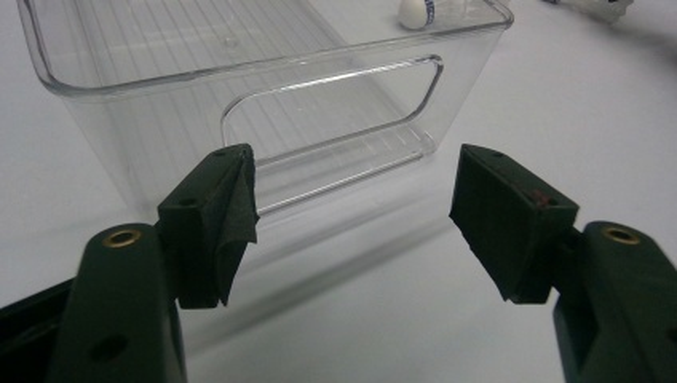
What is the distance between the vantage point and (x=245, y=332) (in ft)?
0.421

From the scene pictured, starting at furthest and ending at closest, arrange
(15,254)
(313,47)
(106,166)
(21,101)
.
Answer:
(313,47) > (21,101) > (15,254) > (106,166)

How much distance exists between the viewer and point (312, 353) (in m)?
0.128

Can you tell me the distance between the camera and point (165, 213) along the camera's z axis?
0.071 meters

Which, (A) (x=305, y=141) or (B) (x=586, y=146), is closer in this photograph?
(A) (x=305, y=141)

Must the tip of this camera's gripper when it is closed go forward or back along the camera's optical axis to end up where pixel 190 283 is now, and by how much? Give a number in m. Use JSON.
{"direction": "back", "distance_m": 0.031}

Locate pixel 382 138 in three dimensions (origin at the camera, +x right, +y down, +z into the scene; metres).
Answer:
(0.025, -0.031, 0.198)

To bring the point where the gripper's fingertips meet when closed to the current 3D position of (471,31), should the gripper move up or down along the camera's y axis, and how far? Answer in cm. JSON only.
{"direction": "up", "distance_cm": 5.5}

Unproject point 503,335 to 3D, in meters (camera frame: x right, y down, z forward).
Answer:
(0.069, 0.060, 0.144)

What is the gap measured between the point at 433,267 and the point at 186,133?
0.116m

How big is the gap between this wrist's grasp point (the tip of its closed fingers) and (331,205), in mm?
61

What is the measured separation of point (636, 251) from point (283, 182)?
0.437 ft

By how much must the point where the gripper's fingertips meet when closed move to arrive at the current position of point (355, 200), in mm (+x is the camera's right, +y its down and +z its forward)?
(3, 9, 64)

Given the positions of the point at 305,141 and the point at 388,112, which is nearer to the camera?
the point at 305,141

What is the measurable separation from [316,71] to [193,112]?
0.037 m

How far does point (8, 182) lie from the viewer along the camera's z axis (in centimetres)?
14.5

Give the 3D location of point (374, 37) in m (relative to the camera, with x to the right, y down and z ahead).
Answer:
(0.027, -0.117, 0.262)

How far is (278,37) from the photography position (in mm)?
240

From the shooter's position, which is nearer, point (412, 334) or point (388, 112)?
point (412, 334)

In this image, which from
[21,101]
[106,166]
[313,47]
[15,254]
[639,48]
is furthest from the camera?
[639,48]

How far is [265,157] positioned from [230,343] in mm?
89

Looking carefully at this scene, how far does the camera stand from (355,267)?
0.495ft

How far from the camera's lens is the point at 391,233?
0.164 metres

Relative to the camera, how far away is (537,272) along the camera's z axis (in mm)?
80

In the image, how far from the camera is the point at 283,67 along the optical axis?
0.097m

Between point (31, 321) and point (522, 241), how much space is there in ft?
0.322

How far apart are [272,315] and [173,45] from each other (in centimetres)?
17.9
